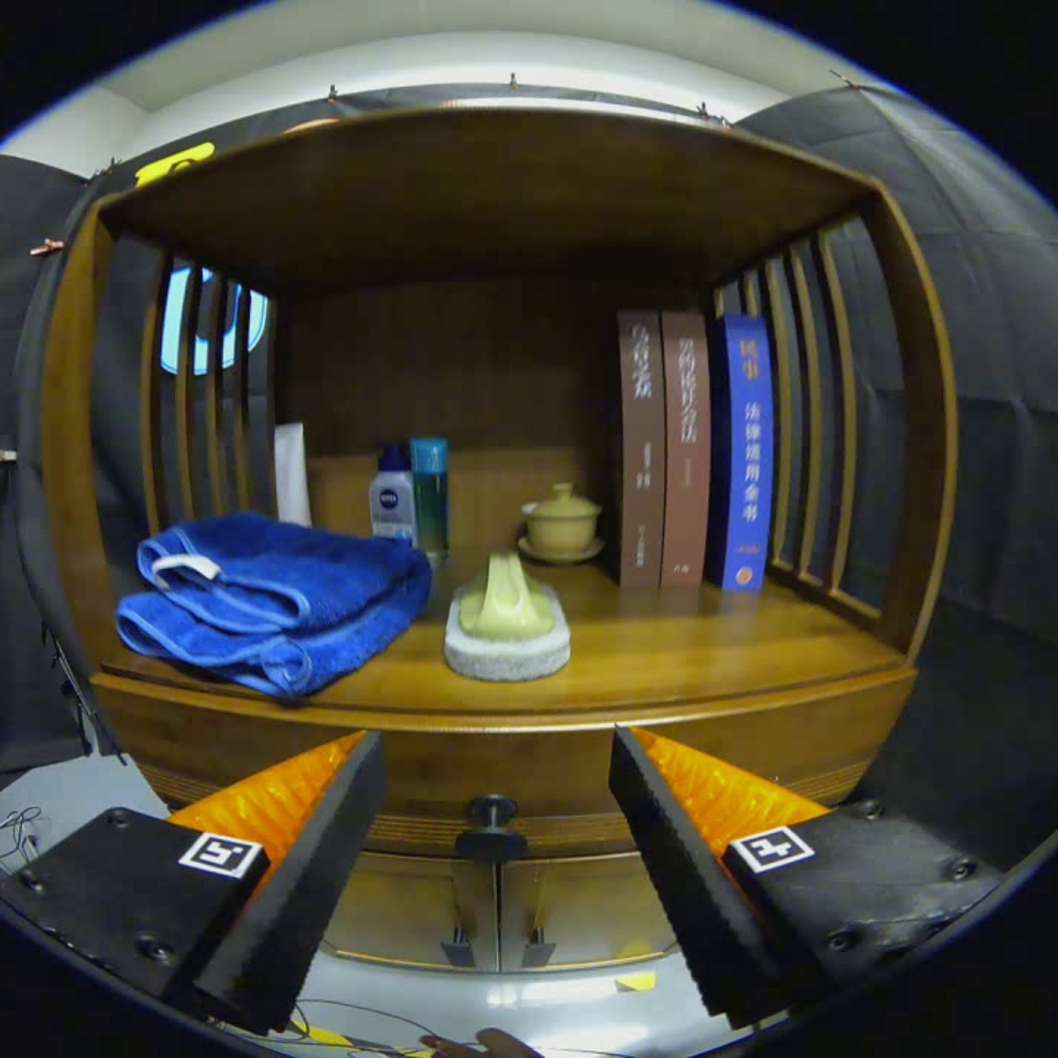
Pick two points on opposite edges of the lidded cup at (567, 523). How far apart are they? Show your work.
True span: about 7.2 cm
Edges: (523, 523), (597, 523)
Span in the image = 597 - 523 = 74 px
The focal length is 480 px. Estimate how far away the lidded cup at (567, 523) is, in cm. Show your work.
Depth = focal length * true span / span in the image = 480 * 7.2 / 74 = 46.7 cm
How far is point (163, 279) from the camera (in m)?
0.258
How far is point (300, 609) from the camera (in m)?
0.244
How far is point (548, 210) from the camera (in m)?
0.295
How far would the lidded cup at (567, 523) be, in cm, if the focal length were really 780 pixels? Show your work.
Depth = focal length * true span / span in the image = 780 * 7.2 / 74 = 75.9 cm
